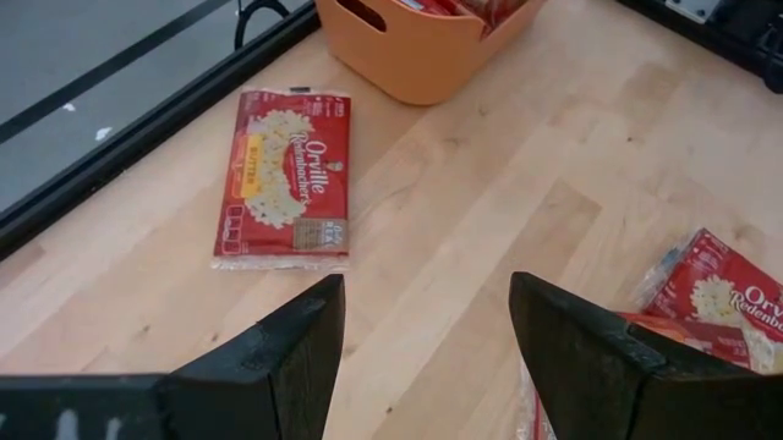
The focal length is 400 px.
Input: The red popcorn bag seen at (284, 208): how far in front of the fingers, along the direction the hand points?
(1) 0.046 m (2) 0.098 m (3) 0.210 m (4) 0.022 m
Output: 3
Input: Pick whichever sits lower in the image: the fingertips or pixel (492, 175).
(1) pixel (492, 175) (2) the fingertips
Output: 2
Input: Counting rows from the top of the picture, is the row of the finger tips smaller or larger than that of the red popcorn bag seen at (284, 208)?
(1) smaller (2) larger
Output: 2
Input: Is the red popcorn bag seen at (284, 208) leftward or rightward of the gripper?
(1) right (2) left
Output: 2
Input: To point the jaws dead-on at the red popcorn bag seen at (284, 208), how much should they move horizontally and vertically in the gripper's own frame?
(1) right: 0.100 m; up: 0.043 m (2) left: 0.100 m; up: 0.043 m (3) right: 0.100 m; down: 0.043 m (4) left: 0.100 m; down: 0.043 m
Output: 4
